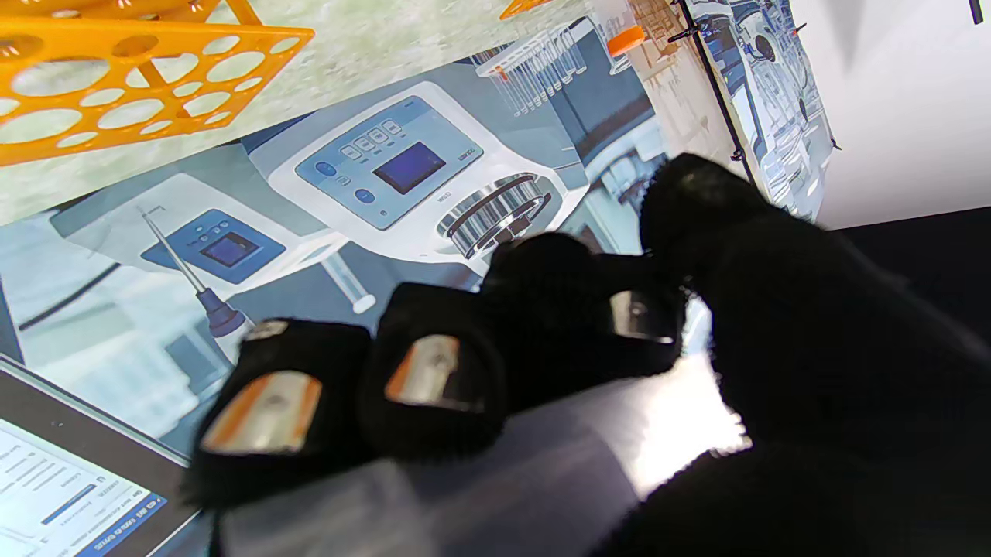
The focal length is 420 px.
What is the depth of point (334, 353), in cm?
7.5
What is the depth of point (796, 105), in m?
2.07
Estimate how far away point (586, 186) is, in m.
1.12
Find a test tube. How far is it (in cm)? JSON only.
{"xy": [362, 300], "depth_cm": 65.8}
